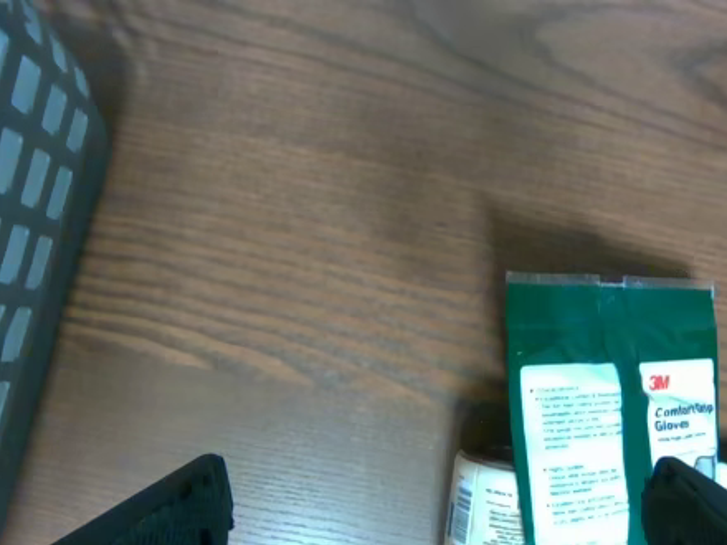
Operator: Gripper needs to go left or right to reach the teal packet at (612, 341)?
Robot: From what I can see, right.
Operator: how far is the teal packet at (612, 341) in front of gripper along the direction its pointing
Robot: That'd be 14.4 cm.
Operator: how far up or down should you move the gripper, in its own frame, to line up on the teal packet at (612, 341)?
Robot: You'd move 5.5 cm down.
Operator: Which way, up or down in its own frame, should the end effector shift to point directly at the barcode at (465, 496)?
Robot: Move the gripper down.
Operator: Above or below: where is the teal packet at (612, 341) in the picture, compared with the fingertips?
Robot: In the picture, the teal packet at (612, 341) is above the fingertips.
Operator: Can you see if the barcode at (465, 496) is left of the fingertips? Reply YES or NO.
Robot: NO
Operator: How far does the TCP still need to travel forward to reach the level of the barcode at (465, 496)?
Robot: Roughly 12.7 cm.
